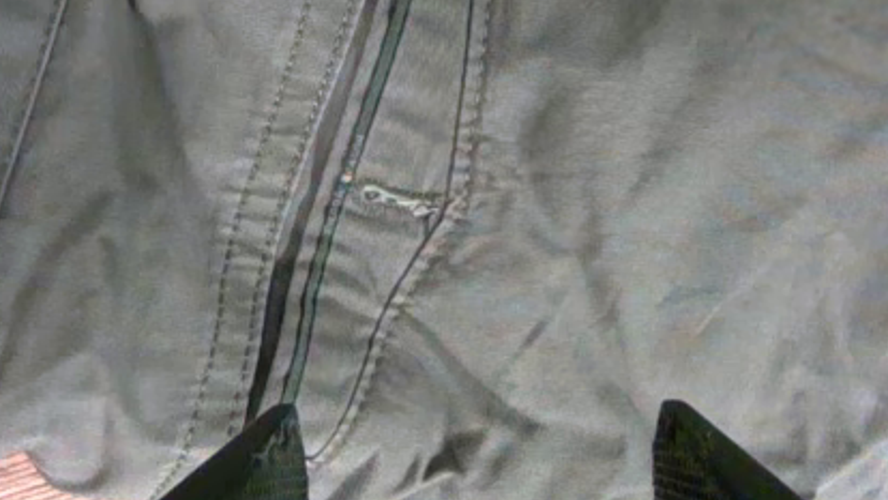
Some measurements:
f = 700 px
- Please state the horizontal and vertical adjustment that aligns the gripper's axis with the seamed pocket near (387, 174).
- The in-plane displacement between the gripper axis and the seamed pocket near (387, 174) amounts to 2.3 cm to the left and 0.3 cm up.
- Along the direction of approach, how far does the seamed pocket near (387, 174) lie ahead of the tips?
- The approach-axis offset between the TCP and the seamed pocket near (387, 174) is 8.1 cm.
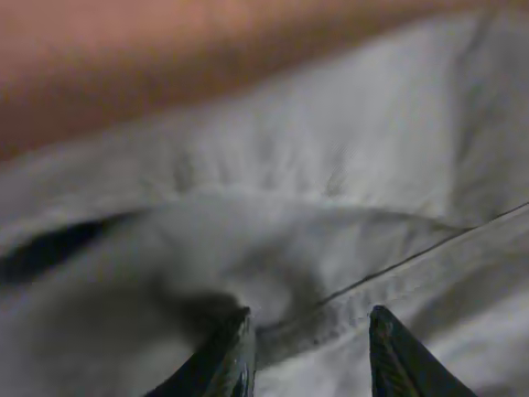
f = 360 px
- Please state the horizontal and vertical adjustment that aligns the gripper's axis with the cloth near (403, 165).
- The in-plane displacement between the gripper axis and the cloth near (403, 165) amounts to 3.8 cm to the right and 1.9 cm up.
- Along the direction of approach, how far does the cloth near (403, 165) lie ahead of the tips?
- The approach-axis offset between the TCP and the cloth near (403, 165) is 7.0 cm.
